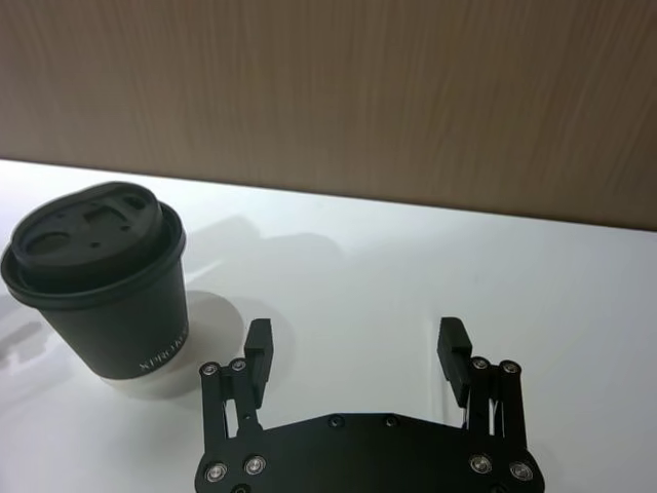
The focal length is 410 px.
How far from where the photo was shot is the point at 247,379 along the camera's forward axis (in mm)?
145

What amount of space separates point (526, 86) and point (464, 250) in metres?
0.153

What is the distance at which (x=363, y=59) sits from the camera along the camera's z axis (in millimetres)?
353

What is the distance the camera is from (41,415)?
0.810ft

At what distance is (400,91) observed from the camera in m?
0.364

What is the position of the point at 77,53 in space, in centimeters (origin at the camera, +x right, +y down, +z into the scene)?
(-25.3, -19.3, 39.9)

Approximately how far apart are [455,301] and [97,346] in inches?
10.17

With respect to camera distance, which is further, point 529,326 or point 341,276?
point 341,276

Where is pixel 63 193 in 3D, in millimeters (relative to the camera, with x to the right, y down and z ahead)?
(-310, -62, 464)

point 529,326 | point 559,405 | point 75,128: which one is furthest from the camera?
point 75,128

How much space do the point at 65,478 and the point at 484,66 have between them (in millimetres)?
409

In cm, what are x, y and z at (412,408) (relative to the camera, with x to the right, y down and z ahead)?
(5.2, 10.2, 25.4)

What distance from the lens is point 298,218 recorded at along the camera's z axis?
41.8 centimetres

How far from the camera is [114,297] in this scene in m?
0.196

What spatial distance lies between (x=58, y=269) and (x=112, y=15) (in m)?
0.296

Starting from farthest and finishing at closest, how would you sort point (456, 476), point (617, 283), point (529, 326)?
point (617, 283) > point (529, 326) > point (456, 476)

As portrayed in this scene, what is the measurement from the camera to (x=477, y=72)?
13.46 inches

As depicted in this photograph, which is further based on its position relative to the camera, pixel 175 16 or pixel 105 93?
pixel 105 93

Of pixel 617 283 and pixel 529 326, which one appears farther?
pixel 617 283

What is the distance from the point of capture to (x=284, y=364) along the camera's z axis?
28.1 cm

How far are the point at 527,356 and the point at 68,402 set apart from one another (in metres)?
0.311

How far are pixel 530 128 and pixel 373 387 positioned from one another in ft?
0.880

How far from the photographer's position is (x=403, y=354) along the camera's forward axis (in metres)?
0.289
